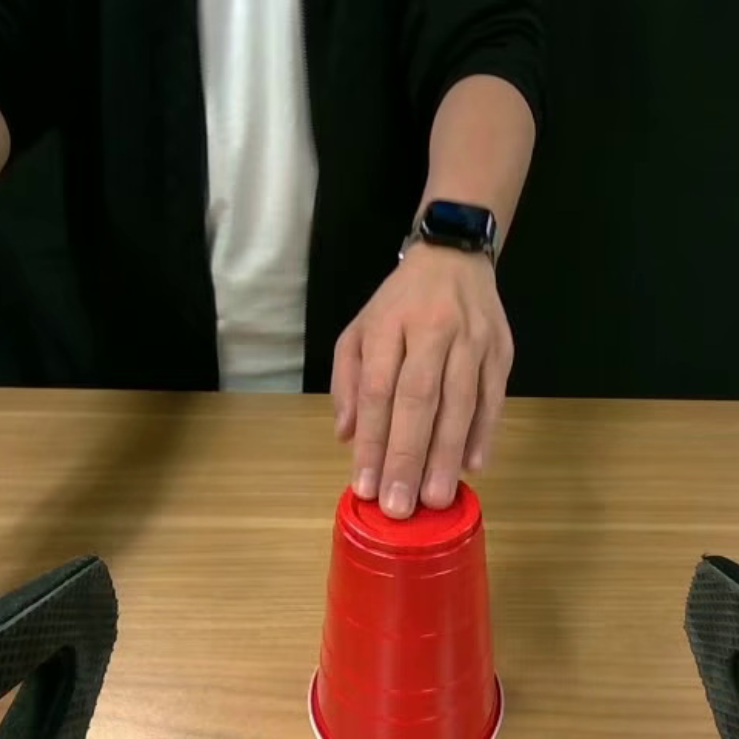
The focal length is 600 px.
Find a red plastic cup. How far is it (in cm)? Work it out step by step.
Pixel: (405, 658)
Opposite edges: (327, 611), (488, 611)
Size in pixels = 488 − 327 = 161 px
Real size ≈ 6.7 cm
Distance = focal length × real size / size in pixels = 600 × 6.7 / 161 = 25.0 cm
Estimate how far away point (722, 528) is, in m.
0.430
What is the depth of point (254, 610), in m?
0.352
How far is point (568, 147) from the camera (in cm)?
76.1
